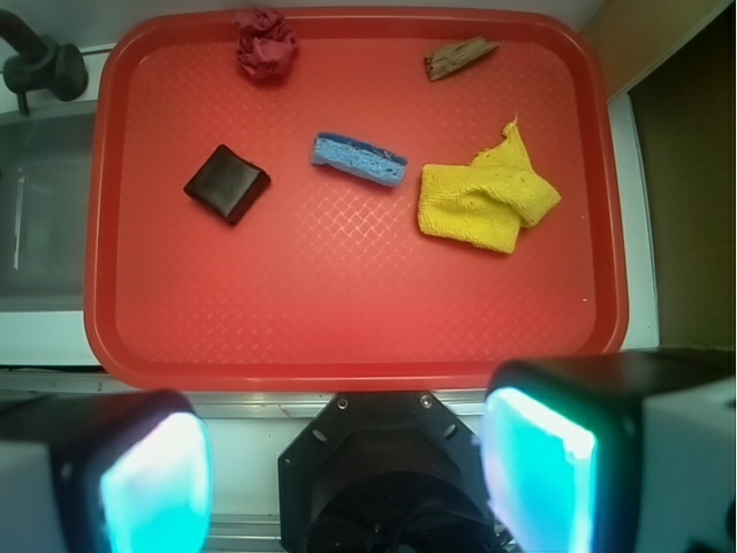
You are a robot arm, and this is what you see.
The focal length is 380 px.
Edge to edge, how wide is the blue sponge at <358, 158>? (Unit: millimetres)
26 mm wide.
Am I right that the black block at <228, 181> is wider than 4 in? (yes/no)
No
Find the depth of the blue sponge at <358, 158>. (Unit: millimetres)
Around 282 mm.
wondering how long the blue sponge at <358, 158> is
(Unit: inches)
That's around 2.7 in.
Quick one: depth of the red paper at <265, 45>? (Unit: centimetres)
28.6 cm from the camera.
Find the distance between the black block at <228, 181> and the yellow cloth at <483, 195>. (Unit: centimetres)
Roughly 19.0 cm in a straight line.
